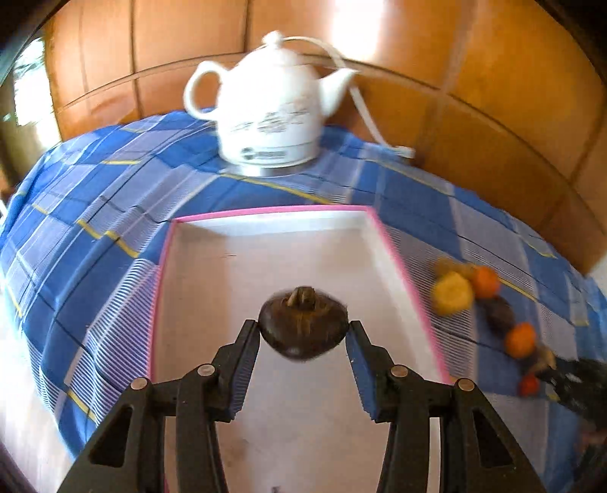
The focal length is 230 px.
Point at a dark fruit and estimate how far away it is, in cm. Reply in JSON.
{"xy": [302, 322], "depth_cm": 10.8}
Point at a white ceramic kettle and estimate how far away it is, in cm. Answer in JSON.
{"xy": [272, 108], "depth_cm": 21.2}
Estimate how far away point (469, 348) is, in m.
0.16
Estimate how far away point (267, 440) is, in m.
0.11
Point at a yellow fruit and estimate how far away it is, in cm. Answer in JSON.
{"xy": [452, 295], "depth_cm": 17.3}
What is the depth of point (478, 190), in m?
0.36
